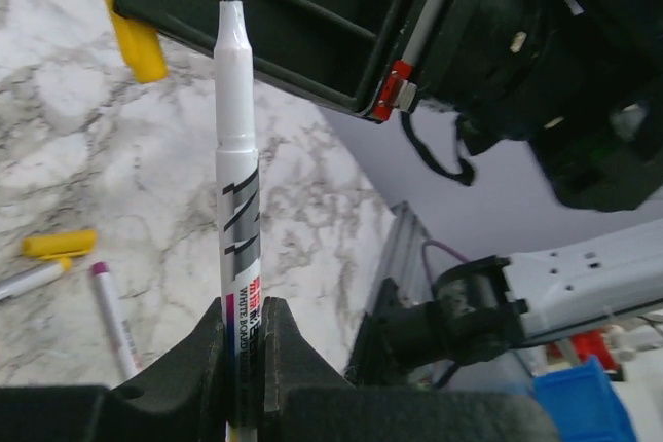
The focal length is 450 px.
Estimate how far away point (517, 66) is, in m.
0.182
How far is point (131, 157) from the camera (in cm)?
33.9
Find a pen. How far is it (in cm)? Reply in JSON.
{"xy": [234, 62], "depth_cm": 9.1}
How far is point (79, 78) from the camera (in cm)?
33.5
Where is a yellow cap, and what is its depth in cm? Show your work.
Position in the image: (137, 35)
Edges: (119, 44), (157, 32)
Apparent span = √((157 − 119)² + (44 − 32)²) = 40 px
Real span ≈ 1.2 cm
Distance from the camera = focal length × real span / apparent span = 450 × 1.2 / 40 = 13.5 cm
